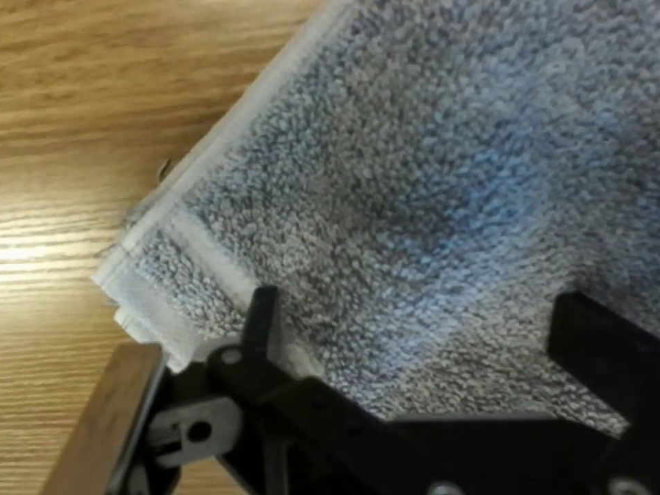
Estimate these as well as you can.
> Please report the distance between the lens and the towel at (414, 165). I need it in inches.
Roughly 5.8 inches.
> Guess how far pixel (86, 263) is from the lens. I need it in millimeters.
I'd say 186 millimeters.
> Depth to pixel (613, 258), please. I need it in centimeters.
14.8 centimeters.
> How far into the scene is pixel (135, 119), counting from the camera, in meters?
It's about 0.163 meters away.
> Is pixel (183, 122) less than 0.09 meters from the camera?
Nope
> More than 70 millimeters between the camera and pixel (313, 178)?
Yep
